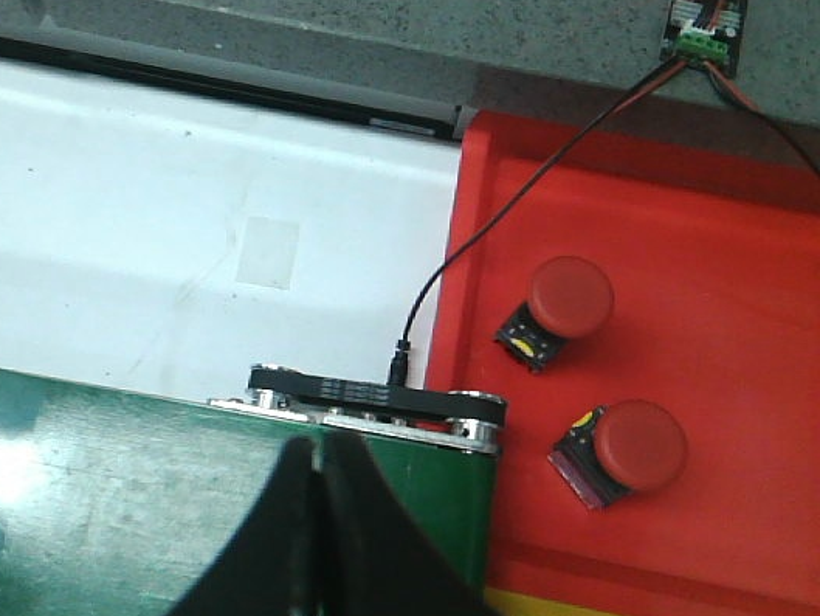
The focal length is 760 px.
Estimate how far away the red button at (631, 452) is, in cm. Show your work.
Real span ≈ 3.6 cm
Opposite edges: (610, 474), (671, 414)
Apparent span = sqrt((671 - 610)^2 + (474 - 414)^2) = 86 px
Distance = focal length * real span / apparent span = 760 * 3.6 / 86 = 31.8 cm
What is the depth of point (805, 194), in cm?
41.6
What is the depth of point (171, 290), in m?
0.419
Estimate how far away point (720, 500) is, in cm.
38.3
